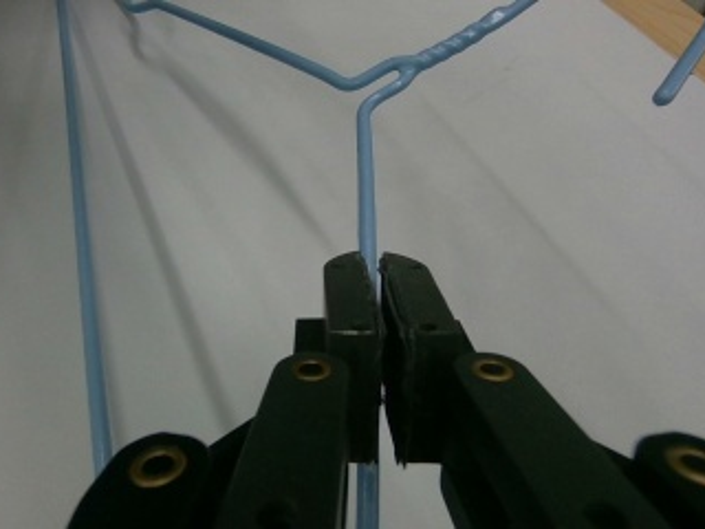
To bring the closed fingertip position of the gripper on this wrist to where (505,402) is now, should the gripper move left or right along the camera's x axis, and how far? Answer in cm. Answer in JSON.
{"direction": "right", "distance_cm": 1.7}

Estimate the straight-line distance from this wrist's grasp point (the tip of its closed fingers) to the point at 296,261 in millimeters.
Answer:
80

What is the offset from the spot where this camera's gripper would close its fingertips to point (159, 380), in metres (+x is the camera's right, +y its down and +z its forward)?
(-0.069, 0.033, 0.047)

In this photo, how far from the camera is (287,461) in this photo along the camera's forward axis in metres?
0.054

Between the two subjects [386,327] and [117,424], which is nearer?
[386,327]

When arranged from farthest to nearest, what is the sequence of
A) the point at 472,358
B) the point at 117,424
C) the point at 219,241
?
the point at 219,241, the point at 117,424, the point at 472,358

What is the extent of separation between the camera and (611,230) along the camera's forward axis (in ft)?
0.700

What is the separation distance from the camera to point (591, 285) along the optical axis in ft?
0.650

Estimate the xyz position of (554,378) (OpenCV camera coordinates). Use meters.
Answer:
(0.073, 0.041, 0.176)

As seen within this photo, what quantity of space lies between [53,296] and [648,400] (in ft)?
0.718

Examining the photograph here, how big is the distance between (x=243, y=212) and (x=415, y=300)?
127 mm

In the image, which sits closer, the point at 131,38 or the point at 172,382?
the point at 172,382

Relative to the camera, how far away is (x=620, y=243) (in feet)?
0.690

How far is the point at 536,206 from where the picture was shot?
0.215 metres

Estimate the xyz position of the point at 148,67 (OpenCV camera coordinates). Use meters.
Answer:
(-0.101, -0.098, 0.232)

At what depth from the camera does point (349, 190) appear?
0.208 m

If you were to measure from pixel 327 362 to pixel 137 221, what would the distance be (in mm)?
147

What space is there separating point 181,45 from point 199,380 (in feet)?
0.583

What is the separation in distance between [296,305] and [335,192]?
2.19 inches

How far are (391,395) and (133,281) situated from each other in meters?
0.128

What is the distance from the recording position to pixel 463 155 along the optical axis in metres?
0.226

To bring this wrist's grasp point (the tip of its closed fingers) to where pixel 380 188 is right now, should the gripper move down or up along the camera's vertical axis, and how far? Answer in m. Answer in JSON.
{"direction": "up", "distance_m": 0.040}

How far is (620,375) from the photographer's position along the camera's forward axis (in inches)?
7.08

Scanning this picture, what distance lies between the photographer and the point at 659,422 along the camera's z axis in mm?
173

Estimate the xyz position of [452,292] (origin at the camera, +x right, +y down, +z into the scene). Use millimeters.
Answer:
(39, 11, 189)

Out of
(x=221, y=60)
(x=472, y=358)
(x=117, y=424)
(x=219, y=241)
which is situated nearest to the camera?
(x=472, y=358)
